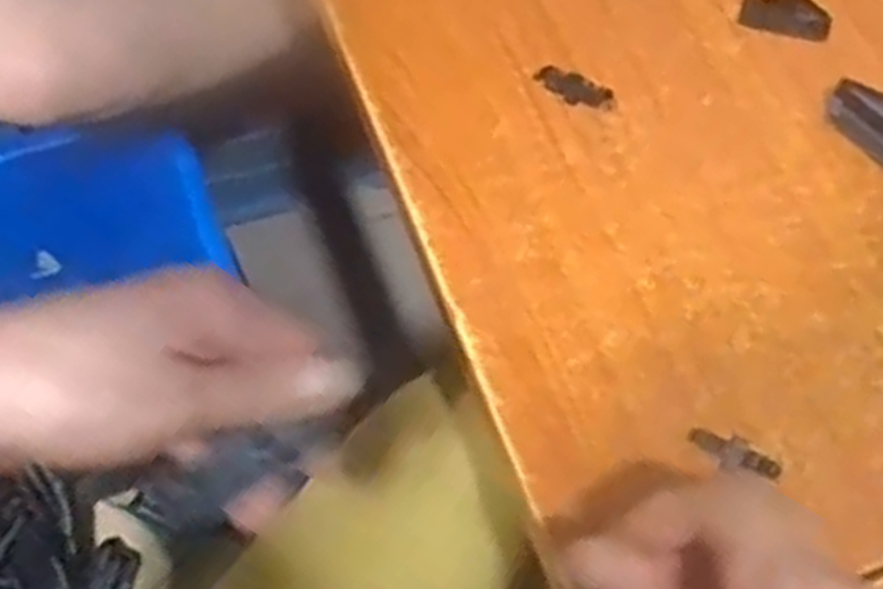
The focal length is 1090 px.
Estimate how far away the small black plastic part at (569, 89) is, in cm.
48.0
